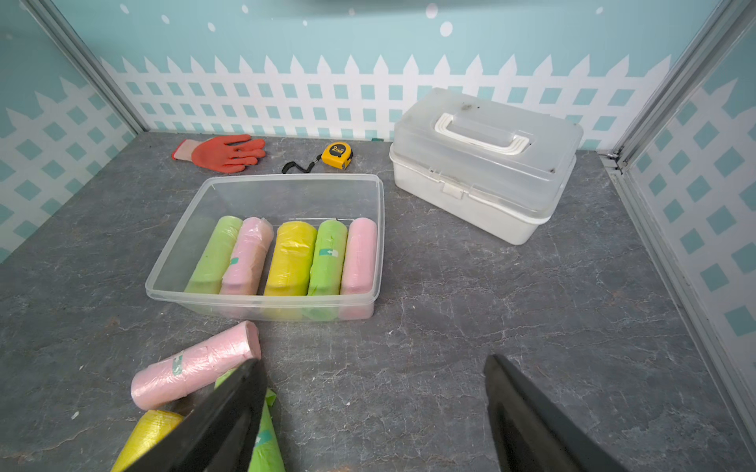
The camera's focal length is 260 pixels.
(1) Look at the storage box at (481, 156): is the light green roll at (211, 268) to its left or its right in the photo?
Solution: left
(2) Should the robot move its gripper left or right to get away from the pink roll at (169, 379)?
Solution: right
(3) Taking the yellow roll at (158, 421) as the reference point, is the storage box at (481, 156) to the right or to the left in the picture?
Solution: right
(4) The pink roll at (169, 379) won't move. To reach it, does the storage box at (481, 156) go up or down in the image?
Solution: down
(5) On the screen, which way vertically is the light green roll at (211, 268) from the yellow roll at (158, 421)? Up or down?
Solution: up
